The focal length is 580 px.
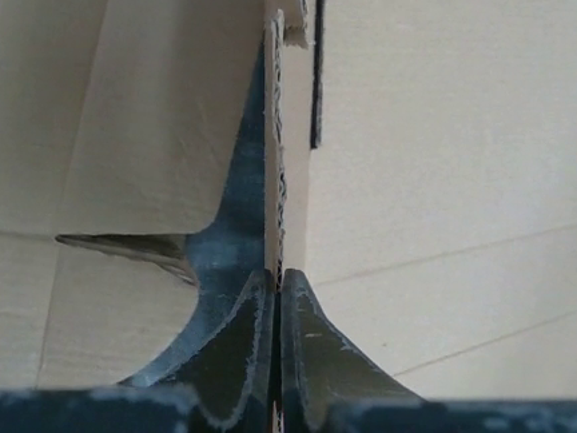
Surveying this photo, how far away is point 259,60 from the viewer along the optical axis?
224 millimetres

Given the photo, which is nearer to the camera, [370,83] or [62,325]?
[62,325]

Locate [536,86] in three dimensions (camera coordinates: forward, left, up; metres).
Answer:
(0.307, -0.132, 0.070)

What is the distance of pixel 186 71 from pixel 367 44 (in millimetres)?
79

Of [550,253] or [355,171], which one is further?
[550,253]

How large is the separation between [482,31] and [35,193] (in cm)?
21.3

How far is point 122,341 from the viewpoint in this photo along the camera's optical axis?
8.35 inches

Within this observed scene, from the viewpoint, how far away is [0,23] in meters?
0.186

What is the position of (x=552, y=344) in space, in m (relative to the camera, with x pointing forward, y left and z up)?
(0.381, -0.174, -0.084)

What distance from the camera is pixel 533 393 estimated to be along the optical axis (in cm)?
38.2

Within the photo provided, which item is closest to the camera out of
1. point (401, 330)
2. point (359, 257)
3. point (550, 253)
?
point (359, 257)

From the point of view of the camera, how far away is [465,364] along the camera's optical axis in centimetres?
33.3

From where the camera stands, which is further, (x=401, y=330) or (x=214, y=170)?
(x=401, y=330)

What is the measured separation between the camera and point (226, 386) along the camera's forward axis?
78mm

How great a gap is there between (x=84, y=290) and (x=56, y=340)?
20mm

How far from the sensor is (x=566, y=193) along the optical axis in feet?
1.142

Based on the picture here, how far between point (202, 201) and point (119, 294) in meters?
0.047

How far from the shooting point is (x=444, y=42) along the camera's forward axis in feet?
0.871

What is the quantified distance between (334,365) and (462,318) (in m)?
0.254

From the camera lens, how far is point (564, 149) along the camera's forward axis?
1.102 feet

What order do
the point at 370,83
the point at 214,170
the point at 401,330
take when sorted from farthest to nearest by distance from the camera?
the point at 401,330 > the point at 370,83 > the point at 214,170

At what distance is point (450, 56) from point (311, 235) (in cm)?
10.7

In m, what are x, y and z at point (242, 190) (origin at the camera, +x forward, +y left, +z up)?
(0.228, 0.018, 0.010)
